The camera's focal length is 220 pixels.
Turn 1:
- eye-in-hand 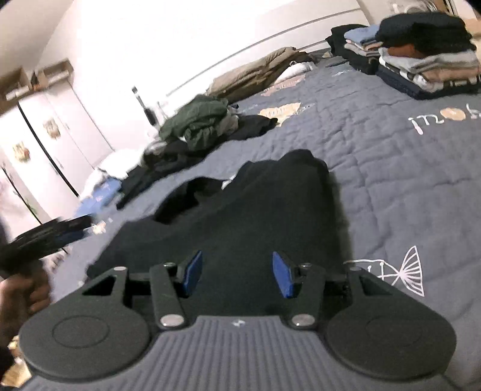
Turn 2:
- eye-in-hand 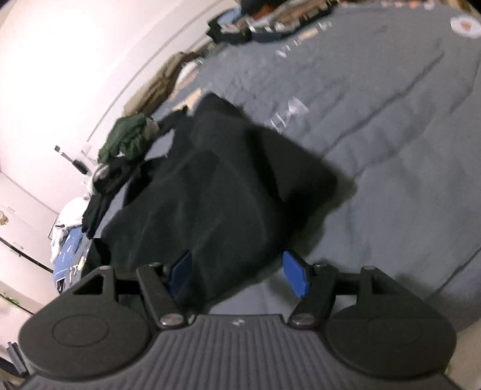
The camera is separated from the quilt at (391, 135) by 16.3 centimetres.
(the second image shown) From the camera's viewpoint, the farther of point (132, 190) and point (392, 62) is point (132, 190).
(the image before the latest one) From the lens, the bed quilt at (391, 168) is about 24.4 centimetres away.
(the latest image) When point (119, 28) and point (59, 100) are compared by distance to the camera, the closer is point (119, 28).
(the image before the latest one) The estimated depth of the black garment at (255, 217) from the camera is 27.6 centimetres.
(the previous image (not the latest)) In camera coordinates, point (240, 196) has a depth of 33.5 centimetres.
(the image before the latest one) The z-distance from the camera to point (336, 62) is 96.2 centimetres.
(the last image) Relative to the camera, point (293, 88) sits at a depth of 32.3 centimetres.
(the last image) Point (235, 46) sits 93.4 centimetres from the camera.
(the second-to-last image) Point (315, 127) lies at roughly 46.5 centimetres from the camera.
